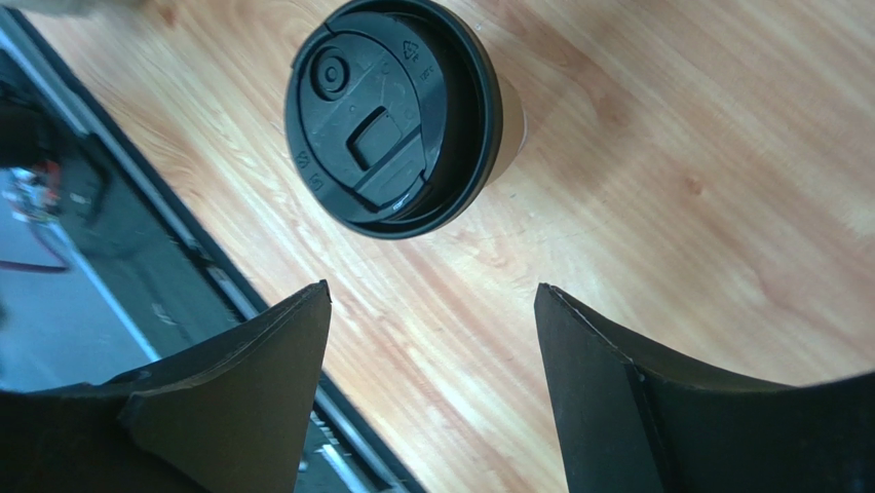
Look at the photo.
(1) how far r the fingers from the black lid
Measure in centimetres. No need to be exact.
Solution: 7 cm.
